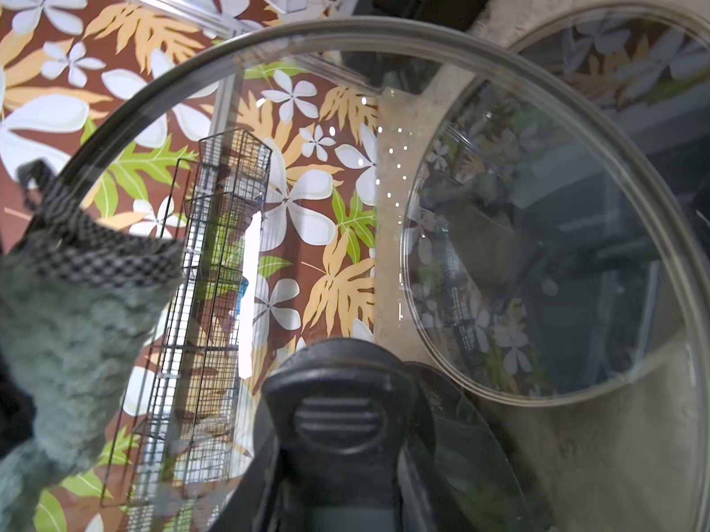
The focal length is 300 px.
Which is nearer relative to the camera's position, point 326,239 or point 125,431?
point 125,431

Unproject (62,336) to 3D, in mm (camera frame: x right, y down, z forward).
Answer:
(-76, 17, 74)

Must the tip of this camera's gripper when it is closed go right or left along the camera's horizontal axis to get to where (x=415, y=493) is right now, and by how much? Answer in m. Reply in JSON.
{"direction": "right", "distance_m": 0.018}

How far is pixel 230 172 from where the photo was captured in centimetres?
63.7

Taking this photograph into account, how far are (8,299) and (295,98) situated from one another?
80.7 cm

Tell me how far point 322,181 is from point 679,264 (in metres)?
0.675

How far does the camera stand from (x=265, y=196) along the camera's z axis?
0.667 metres

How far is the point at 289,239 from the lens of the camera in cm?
66.9

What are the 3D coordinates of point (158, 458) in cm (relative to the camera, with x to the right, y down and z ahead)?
(-31.2, 28.5, 46.2)

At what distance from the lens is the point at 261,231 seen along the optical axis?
646mm

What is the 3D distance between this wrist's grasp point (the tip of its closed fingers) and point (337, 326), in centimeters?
58.3

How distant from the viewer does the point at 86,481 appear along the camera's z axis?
0.442 m

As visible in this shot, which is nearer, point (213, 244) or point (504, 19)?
point (504, 19)

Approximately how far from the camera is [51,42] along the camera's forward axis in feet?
1.811

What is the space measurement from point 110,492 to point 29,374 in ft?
1.832

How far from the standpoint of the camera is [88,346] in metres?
0.076

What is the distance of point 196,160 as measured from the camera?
61.6 centimetres

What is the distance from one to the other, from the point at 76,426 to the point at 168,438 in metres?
0.506

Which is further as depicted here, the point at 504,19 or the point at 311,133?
the point at 311,133

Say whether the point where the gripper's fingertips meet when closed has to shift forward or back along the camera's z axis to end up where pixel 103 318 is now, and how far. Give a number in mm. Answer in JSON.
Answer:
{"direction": "back", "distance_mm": 21}

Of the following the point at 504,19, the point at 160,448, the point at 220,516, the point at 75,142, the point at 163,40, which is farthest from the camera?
the point at 163,40

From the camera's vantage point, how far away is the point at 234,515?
60 mm

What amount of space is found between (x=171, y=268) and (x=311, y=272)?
1.930 ft

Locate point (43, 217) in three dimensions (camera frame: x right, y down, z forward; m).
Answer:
(-0.083, -0.012, 0.075)

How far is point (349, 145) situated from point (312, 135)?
0.105 metres

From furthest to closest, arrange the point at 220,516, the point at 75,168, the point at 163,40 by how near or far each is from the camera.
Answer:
the point at 163,40 → the point at 75,168 → the point at 220,516

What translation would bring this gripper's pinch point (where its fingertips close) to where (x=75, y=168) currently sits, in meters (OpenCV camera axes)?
(-0.109, -0.086, 0.019)
